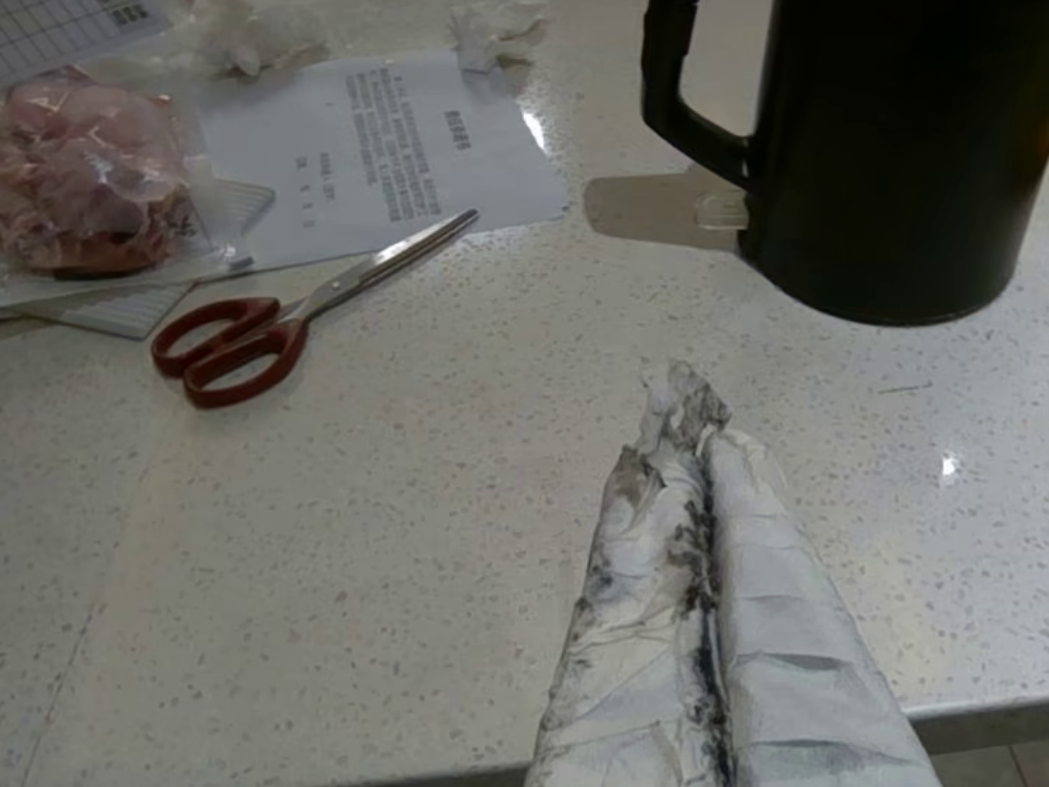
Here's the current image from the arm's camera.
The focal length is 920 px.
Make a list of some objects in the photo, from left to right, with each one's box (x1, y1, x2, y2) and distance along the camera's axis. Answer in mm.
red-handled scissors: [151, 208, 477, 408]; 417 mm
white printed paper: [201, 51, 567, 269]; 522 mm

